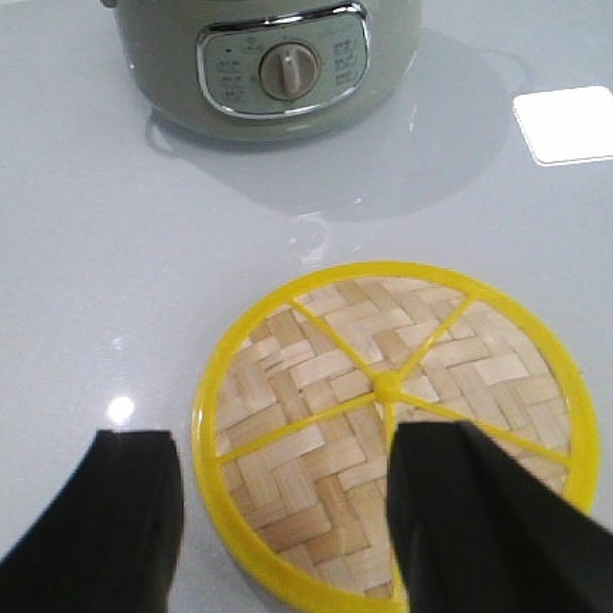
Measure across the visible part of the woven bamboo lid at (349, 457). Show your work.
True size ≈ 22.3 cm
Edge pixels: (226, 545), (538, 322)
Size in pixels = √((538 - 226)² + (545 - 322)²) = 384 px
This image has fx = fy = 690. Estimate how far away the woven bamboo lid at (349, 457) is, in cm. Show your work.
Distance from the camera = focal length · true size / size in pixels = 690 · 22.3 / 384 = 40.1 cm
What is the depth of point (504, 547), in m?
0.086
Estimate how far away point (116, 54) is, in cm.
66.6
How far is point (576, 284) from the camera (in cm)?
45.8
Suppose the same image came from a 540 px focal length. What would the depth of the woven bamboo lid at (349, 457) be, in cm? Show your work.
Distance from the camera = focal length · true size / size in pixels = 540 · 22.3 / 384 = 31.4 cm
